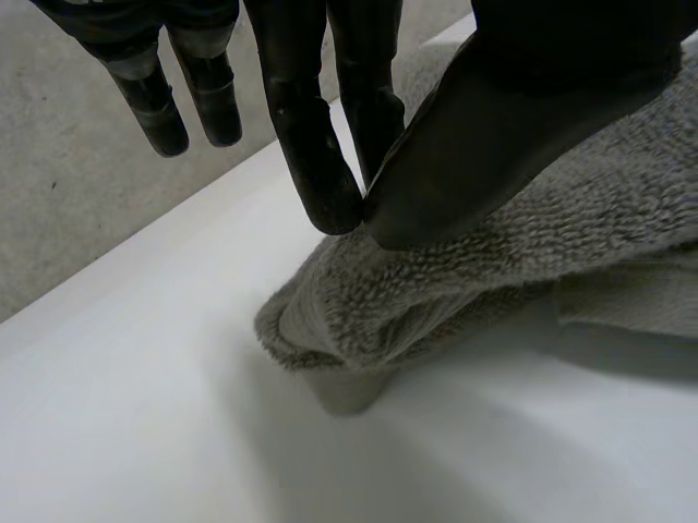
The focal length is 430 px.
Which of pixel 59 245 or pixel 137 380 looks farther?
pixel 59 245

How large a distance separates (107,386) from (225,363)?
10.7cm

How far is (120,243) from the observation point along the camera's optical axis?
0.562 metres

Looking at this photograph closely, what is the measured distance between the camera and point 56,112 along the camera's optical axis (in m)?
0.493

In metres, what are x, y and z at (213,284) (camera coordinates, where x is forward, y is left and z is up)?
(0.391, 0.125, -0.018)

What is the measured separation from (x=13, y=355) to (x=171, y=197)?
260 millimetres

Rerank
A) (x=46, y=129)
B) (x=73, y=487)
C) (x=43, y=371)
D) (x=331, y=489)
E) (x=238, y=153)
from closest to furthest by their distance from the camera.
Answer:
(x=331, y=489), (x=73, y=487), (x=43, y=371), (x=46, y=129), (x=238, y=153)

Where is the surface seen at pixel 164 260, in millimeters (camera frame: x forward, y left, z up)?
(468, 204, 5)

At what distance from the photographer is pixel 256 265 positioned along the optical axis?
389 mm

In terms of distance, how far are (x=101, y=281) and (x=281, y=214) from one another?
0.228m

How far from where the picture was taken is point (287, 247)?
395 mm

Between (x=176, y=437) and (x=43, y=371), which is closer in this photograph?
(x=176, y=437)

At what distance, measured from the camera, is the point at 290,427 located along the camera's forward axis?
250 millimetres

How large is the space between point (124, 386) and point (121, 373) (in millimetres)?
18

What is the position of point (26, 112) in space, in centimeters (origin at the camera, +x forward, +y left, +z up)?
(47.8, 36.4, 17.2)

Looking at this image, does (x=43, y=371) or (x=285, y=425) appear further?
(x=43, y=371)

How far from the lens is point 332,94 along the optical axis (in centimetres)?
68.4

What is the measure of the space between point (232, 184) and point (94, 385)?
0.312 meters

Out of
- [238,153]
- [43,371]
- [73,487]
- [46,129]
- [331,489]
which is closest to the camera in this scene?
[331,489]

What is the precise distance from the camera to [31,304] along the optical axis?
51.9 centimetres

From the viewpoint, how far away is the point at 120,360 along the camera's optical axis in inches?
13.88

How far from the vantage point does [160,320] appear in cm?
37.6

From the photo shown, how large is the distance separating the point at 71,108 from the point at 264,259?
0.326 metres
